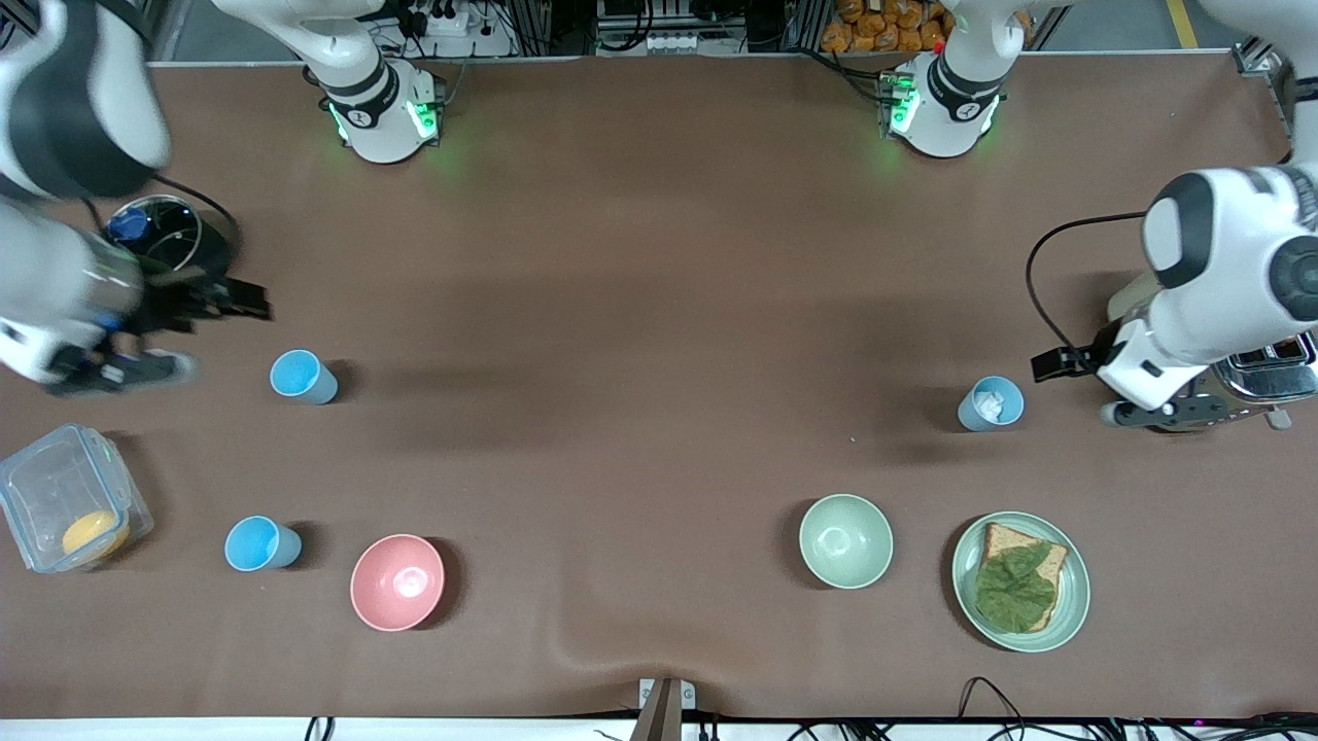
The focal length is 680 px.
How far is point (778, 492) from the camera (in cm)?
105.3
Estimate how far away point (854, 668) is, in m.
0.965
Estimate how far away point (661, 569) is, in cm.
101.7
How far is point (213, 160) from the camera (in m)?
1.291
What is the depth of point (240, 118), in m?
1.326
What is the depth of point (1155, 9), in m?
2.363
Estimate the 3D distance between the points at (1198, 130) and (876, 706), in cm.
120.7
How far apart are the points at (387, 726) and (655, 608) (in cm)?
40.8
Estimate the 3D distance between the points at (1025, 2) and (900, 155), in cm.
33.7
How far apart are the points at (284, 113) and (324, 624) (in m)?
0.961
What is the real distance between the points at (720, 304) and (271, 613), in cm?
84.3
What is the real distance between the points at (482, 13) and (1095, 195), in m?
1.944
